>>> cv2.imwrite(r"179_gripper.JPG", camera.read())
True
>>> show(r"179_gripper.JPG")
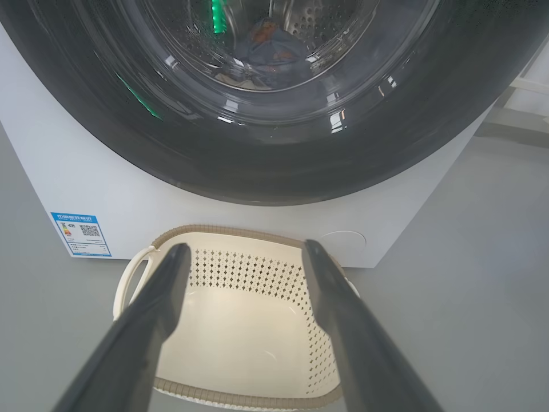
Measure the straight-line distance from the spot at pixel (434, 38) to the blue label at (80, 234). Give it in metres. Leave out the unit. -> 0.512
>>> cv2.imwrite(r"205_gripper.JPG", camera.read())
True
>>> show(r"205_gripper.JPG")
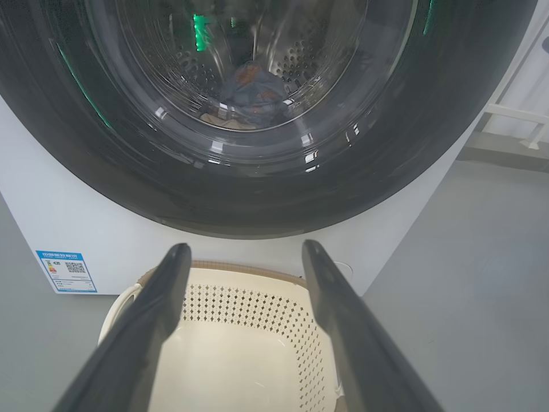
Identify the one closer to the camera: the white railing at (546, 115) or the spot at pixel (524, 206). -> spot at pixel (524, 206)
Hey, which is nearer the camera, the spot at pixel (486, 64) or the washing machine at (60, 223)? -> spot at pixel (486, 64)
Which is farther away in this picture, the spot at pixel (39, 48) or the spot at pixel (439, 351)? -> spot at pixel (439, 351)
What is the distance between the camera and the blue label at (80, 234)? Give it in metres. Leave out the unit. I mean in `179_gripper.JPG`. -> 0.405
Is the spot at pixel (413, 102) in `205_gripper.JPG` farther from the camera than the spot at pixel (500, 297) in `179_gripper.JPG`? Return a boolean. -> false
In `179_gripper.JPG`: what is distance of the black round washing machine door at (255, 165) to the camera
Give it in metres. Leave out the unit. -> 0.309
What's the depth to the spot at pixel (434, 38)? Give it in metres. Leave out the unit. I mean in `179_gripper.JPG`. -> 0.252
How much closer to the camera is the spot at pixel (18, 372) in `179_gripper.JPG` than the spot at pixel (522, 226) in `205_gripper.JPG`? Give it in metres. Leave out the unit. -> 0.597
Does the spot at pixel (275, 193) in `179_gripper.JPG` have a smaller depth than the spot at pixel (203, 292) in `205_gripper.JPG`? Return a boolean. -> true
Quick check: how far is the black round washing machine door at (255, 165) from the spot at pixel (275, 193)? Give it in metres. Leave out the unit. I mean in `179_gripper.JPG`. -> 0.044
